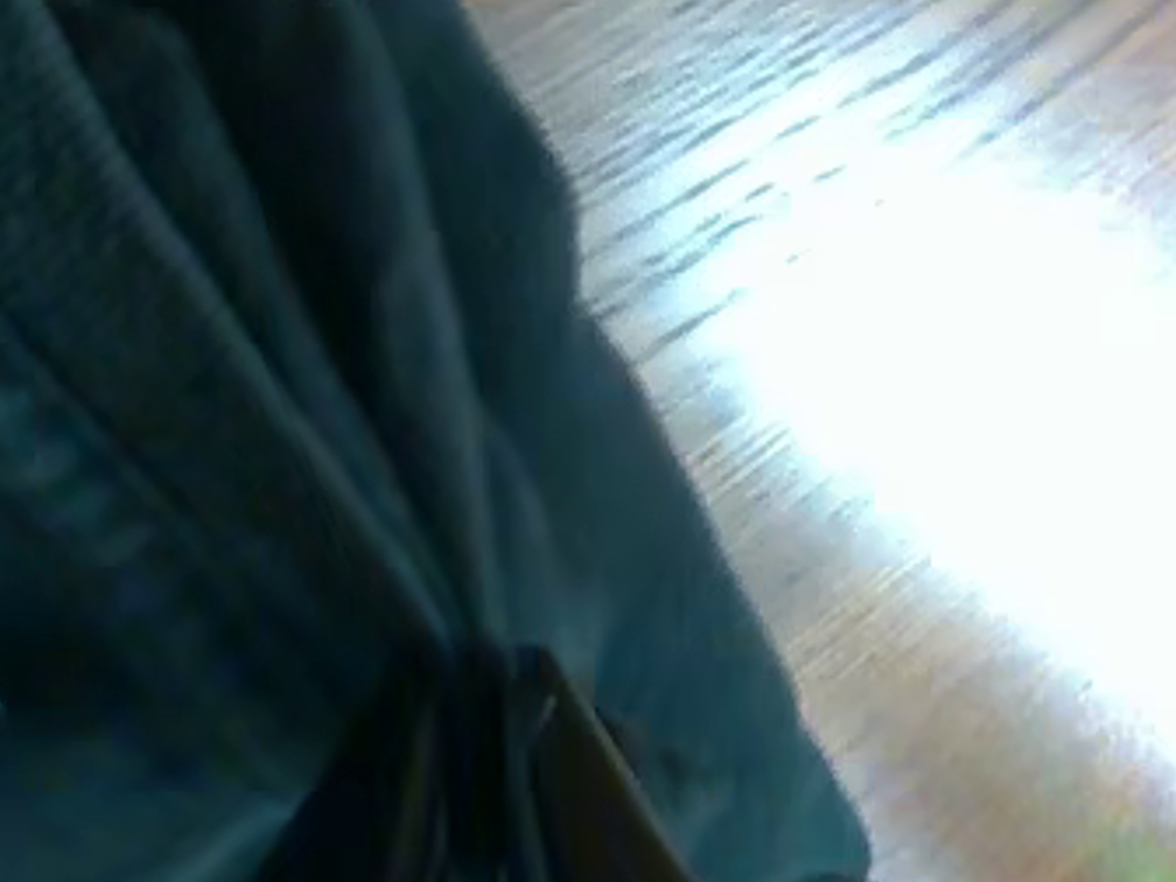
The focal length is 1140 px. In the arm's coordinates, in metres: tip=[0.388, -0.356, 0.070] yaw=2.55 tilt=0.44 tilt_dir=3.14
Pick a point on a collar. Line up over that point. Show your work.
Collar: at (33, 428)
Spot straight below the gripper: (388, 577)
Gap right in the image ≈ -0.034 m
Gap up in the image ≈ 0.016 m
Image right, in the arm's axes = (cos(yaw), sin(yaw)) = (cos(2.55), sin(2.55)) = (-0.830, 0.558)
Image up, in the arm's axes = (-sin(yaw), cos(yaw)) = (-0.558, -0.830)
Move = gap right × image right + gap up × image up = -0.034 × (-0.830, 0.558) + 0.016 × (-0.558, -0.830) = (0.019, -0.032) m
Target = tip + move = (0.388, -0.356) + (0.019, -0.032) = (0.407, -0.388) m
Length of the move = √(0.019² + (-0.032)²) = 0.037 m
Already lined up (within 0.02 m)? 0.037 ≥ 0.02, so no
